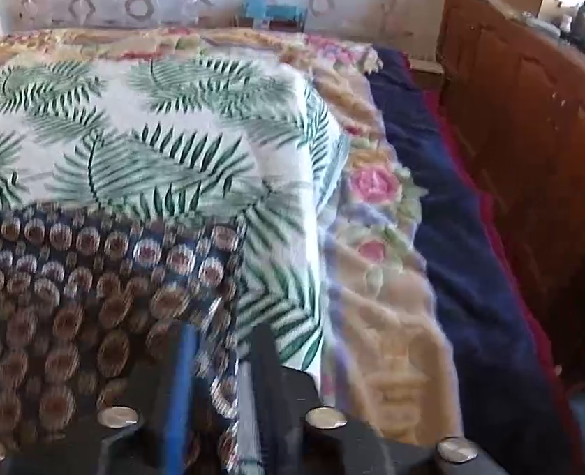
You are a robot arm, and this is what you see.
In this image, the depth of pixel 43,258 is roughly 0.195 metres.
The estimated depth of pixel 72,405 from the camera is 0.154 metres.
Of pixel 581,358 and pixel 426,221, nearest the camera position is pixel 426,221.
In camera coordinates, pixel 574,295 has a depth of 1.060 metres.
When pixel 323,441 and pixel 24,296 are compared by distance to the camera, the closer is pixel 323,441.
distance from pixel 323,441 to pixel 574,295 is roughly 1.290 metres
